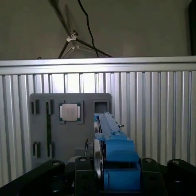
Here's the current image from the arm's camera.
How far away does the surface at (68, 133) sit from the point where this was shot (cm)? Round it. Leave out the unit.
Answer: 41
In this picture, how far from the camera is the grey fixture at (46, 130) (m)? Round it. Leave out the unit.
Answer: 0.40
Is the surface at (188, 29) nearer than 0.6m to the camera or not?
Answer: No
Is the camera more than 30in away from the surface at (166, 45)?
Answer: Yes
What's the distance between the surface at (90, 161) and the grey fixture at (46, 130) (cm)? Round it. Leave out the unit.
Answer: 33
